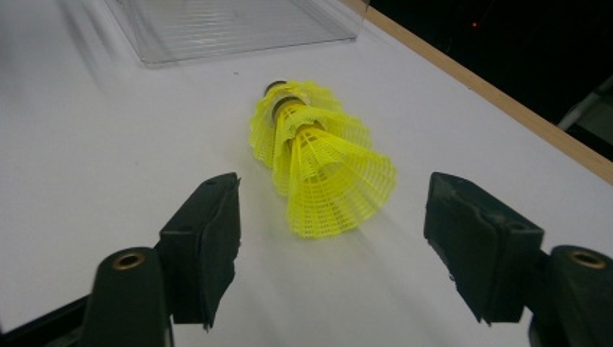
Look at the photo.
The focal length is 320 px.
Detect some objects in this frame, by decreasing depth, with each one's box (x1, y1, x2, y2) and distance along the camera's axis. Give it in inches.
- clear plastic tray: [106, 0, 369, 65], 10.6 in
- yellow shuttlecock: [249, 81, 343, 168], 8.4 in
- yellow shuttlecock: [286, 126, 396, 239], 8.0 in

